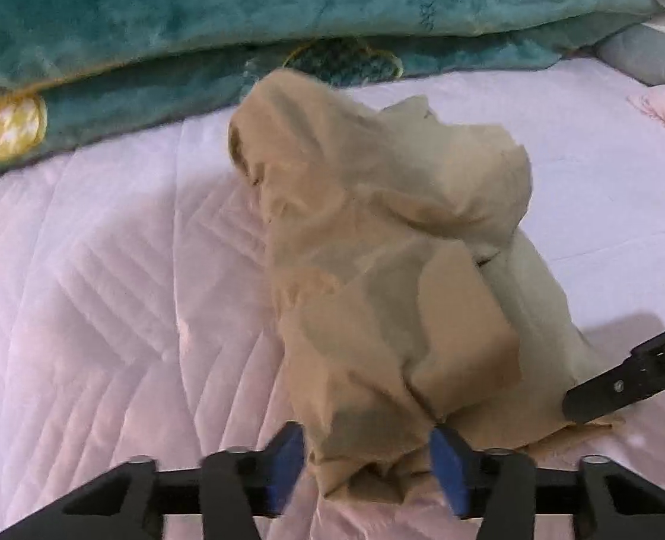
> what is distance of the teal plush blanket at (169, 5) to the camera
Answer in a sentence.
From the look of it, the teal plush blanket at (169, 5) is 376mm from the camera.
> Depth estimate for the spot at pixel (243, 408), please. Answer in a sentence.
In this image, the depth of the spot at pixel (243, 408) is roughly 212mm.
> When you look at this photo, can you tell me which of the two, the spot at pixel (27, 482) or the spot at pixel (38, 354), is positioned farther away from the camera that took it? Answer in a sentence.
Of the spot at pixel (27, 482) and the spot at pixel (38, 354), the one with the larger depth is the spot at pixel (38, 354).
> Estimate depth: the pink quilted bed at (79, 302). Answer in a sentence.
The scene depth at the pink quilted bed at (79, 302) is 280mm.
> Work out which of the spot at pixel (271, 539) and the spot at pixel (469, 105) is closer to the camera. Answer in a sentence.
Of the spot at pixel (271, 539) and the spot at pixel (469, 105), nearest the camera position is the spot at pixel (271, 539).
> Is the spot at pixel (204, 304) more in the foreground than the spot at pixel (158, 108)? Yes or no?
yes
